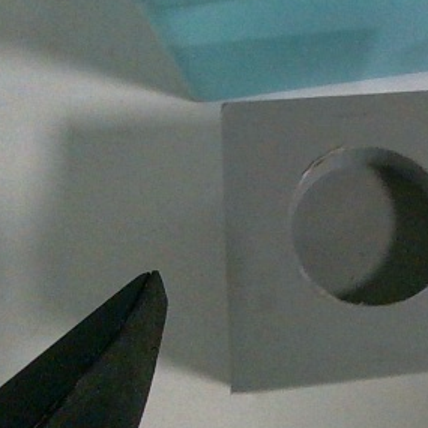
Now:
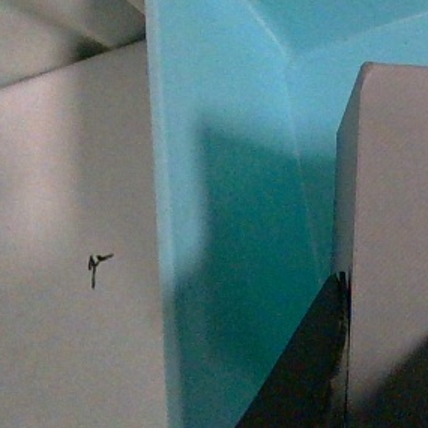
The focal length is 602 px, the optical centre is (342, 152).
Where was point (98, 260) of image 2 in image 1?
out of view
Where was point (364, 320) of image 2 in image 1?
moved
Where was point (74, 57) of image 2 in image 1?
out of view
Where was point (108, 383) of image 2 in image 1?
out of view
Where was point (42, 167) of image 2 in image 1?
out of view
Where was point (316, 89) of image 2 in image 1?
out of view
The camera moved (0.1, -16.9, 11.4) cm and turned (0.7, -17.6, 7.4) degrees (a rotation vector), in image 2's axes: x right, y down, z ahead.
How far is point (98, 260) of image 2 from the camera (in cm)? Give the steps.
In image 1: out of view, so can't triangulate
Depth ≈ 26.5 cm
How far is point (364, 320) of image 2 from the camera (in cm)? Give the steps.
In image 1: it moved, so can't triangulate
Depth ≈ 8.8 cm
